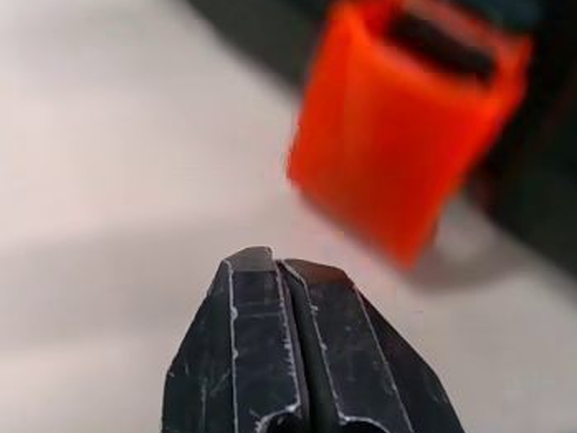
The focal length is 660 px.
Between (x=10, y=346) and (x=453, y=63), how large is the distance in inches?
3.45

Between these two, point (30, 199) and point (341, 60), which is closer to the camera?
point (341, 60)

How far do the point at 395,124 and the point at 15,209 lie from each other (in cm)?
7.5

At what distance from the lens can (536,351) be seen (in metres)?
0.120

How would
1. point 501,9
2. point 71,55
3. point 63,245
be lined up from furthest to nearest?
point 71,55, point 63,245, point 501,9

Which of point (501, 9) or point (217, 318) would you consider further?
point (501, 9)

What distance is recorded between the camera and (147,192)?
13.2 centimetres

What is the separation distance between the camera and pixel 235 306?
0.074 meters

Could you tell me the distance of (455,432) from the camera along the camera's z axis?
62 millimetres

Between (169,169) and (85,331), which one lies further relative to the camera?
(169,169)

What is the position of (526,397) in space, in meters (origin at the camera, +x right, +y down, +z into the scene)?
(0.041, 0.031, 0.116)

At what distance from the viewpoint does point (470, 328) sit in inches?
4.78

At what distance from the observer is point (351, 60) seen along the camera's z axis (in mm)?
105

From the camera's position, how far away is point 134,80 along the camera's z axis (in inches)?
5.81

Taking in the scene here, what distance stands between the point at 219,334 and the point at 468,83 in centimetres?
5.7

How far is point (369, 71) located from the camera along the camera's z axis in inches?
4.06

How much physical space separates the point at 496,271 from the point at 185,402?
0.080 metres

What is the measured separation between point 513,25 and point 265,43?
2.03 inches

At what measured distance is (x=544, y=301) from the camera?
125 mm

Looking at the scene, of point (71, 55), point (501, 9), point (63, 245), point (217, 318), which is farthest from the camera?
point (71, 55)

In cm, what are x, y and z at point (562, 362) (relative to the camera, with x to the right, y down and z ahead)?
(4.8, 2.6, 11.9)

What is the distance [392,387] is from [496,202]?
6.4 centimetres

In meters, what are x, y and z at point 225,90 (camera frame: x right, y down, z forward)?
(-0.014, -0.028, 0.148)
